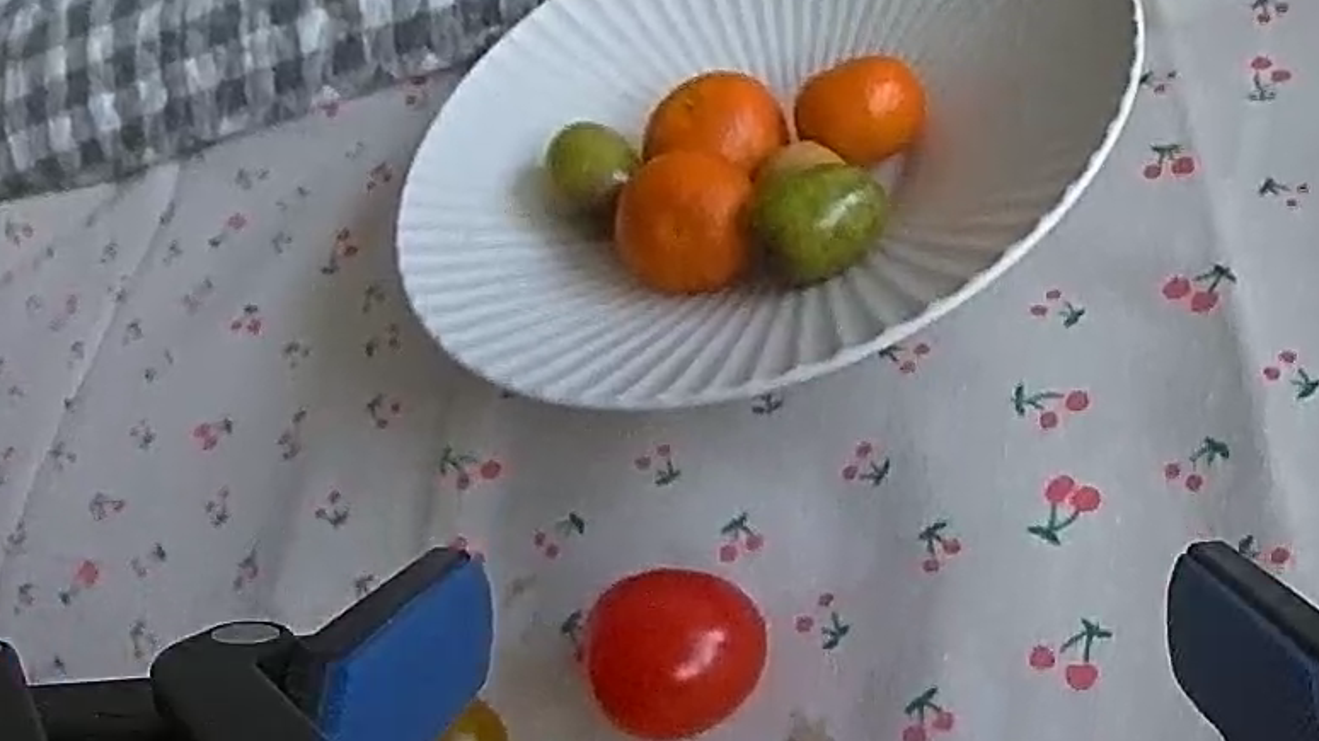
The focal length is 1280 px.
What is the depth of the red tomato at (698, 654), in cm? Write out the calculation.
Actual size ≈ 3.8 cm
Endpoints: (583, 654), (766, 654)
Apparent size = 766 - 583 = 183 px
Depth = focal length * actual size / apparent size = 1280 * 3.8 / 183 = 26.6 cm
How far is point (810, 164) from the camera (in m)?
0.328
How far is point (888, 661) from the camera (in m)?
0.255
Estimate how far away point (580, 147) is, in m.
0.350
